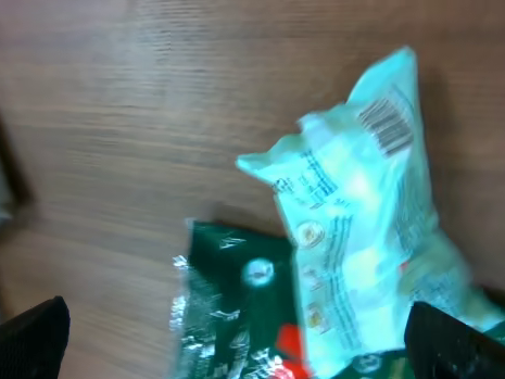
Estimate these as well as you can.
Answer: to be horizontally centred in the photo, the barcode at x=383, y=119 moves left.
To get the barcode at x=383, y=119 to the position of the pale green packet at x=344, y=169, move it in camera terms 14 mm left, 19 mm down and 3 mm forward.
